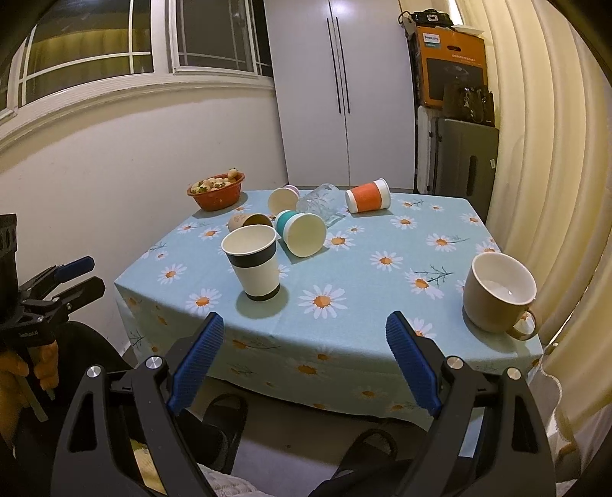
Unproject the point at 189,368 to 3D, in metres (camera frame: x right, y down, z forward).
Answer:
(-0.043, 0.043, 0.074)

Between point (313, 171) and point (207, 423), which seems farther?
point (313, 171)

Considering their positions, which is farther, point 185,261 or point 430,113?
point 430,113

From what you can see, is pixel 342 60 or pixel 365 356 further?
pixel 342 60

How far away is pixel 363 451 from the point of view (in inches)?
14.86

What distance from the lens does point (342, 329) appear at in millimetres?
272

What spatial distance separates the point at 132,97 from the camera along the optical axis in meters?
0.53

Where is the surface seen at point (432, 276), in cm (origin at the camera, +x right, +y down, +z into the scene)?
(19.8, 3.4, 32.1)

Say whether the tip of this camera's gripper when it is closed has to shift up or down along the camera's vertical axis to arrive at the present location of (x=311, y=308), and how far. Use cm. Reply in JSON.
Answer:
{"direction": "down", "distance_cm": 3.6}

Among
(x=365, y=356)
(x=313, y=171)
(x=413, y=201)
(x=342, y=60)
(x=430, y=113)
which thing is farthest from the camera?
(x=313, y=171)

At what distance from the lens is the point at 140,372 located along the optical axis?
6.1cm

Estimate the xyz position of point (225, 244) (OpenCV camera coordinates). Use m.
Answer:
(-0.102, -0.013, 0.299)

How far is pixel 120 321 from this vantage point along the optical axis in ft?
2.08

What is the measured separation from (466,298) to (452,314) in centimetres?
3.1

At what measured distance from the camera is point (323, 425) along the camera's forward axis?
0.50m

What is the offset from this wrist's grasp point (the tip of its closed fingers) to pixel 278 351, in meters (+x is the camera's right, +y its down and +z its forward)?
(-0.033, 0.090, 0.158)

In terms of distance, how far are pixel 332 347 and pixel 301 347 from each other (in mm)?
39

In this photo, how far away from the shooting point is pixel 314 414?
1.726 ft

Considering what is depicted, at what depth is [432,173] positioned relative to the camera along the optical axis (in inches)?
46.62

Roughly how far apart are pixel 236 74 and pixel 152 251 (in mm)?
1199

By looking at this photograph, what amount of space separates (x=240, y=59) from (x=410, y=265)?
1603 mm

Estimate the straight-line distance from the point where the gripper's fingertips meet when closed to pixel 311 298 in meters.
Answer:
0.20

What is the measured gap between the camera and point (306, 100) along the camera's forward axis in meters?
1.44

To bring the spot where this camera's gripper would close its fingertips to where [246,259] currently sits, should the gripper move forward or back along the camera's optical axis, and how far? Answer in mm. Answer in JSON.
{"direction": "forward", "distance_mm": 150}

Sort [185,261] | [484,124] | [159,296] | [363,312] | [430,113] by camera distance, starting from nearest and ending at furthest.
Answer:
[363,312] → [159,296] → [185,261] → [484,124] → [430,113]

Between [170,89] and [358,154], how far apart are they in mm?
1315

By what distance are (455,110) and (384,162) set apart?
2.399 ft
